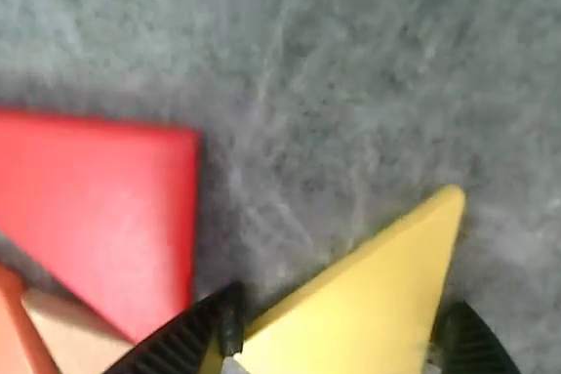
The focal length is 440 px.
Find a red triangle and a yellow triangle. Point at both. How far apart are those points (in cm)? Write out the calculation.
Red triangle: at (96, 212), depth ≈ 9.7 cm
Yellow triangle: at (378, 290), depth ≈ 10.4 cm
Gap in the image plane ≈ 6.6 cm
Depth gap = 10.4 - 9.7 = 0.7 cm
Straight-line distance = √(gap in the image plane² + depth gap²) = √(6.6² + 0.7²) = 6.6 cm
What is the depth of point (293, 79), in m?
0.090
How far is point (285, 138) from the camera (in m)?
0.096
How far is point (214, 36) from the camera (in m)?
0.088
